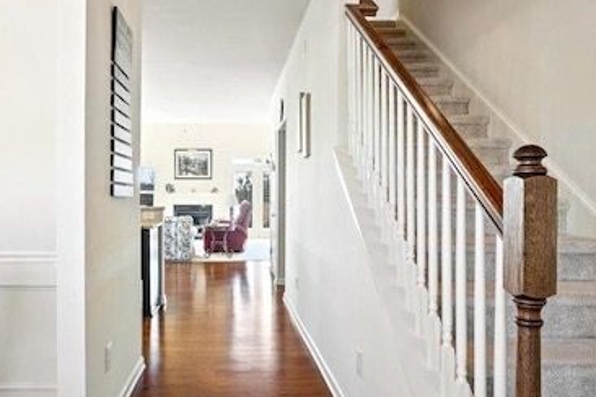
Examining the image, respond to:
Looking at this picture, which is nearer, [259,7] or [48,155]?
[48,155]

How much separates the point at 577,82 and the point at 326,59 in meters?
1.34

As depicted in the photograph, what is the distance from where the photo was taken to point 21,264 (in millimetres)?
2220

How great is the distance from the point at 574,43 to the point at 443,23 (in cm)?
140

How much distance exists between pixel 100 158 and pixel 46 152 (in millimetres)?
392

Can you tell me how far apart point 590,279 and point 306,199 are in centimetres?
197

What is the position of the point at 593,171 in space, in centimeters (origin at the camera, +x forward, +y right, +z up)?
(240, 135, 12)

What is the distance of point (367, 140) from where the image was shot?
7.60 feet

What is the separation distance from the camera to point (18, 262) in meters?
2.22

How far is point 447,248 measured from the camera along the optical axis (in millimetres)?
1444

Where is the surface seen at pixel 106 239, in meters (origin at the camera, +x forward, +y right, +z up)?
(2.19, -0.95, -0.21)

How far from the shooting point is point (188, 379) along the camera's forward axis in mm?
2861

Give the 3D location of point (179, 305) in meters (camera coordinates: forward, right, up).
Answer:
(4.78, -1.27, -1.13)

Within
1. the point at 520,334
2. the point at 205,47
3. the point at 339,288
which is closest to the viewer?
the point at 520,334

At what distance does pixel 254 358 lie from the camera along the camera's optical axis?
3316 mm

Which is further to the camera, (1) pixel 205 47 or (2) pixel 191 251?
(2) pixel 191 251

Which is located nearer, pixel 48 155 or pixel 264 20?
pixel 48 155

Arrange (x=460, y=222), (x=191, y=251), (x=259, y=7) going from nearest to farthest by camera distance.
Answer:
1. (x=460, y=222)
2. (x=259, y=7)
3. (x=191, y=251)

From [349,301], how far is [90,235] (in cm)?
132

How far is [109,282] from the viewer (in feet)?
7.35

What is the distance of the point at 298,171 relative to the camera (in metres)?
4.18

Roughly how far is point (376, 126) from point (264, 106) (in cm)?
580

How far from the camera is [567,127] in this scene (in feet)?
8.35
